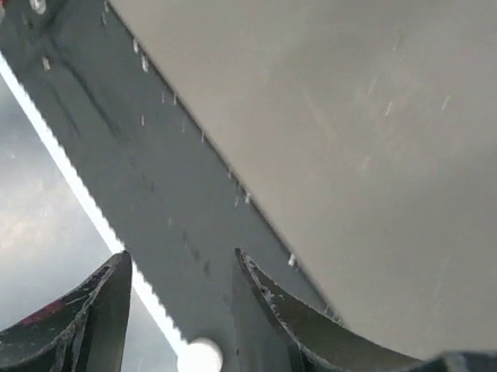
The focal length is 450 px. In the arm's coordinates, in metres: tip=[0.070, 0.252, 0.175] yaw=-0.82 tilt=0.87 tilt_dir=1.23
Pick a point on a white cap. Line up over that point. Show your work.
White cap: at (200, 356)
Going straight down, the gripper lands at: (305, 201)
Error right in the image ≈ -0.072 m
Error up in the image ≈ -0.124 m
Image right, in the arm's axes = (cos(yaw), sin(yaw)) = (cos(-0.82), sin(-0.82)) = (0.682, -0.731)
Image up, in the arm's axes = (-sin(yaw), cos(yaw)) = (0.731, 0.682)
Move = error right * image right + error up * image up = -0.072 * (0.682, -0.731) + (-0.124) * (0.731, 0.682) = (-0.140, -0.032) m
New position = tip + move = (0.070, 0.252) + (-0.140, -0.032) = (-0.070, 0.220) m
Distance to move = sqrt((-0.140)^2 + (-0.032)^2) = 0.144 m
Lined up before moving (within 0.02 m)? 0.144 >= 0.02, so no
